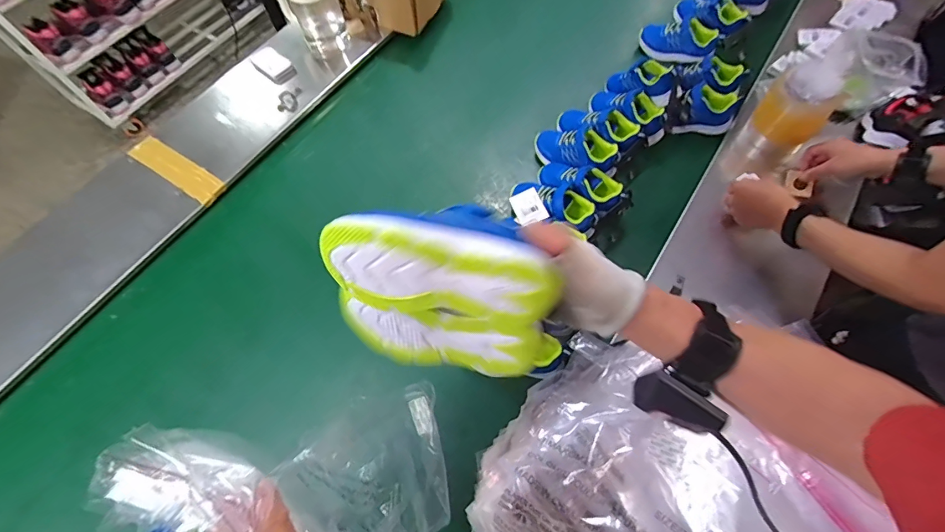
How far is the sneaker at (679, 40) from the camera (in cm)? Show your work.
Opposite edges: (641, 48), (719, 33)
True span across the line of sight ≈ 18.7 cm
Apparent span = sqrt((719 - 641)^2 + (48 - 33)^2) = 79 px
Focal length ≈ 440 px
Depth = focal length * true span / apparent span = 440 * 18.7 / 79 = 104.2 cm
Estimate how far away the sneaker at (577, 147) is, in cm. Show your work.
Opposite edges: (535, 141), (620, 153)
True span across the line of sight ≈ 17.3 cm
Apparent span = sqrt((620 - 535)^2 + (153 - 141)^2) = 86 px
Depth = focal length * true span / apparent span = 440 * 17.3 / 86 = 88.5 cm
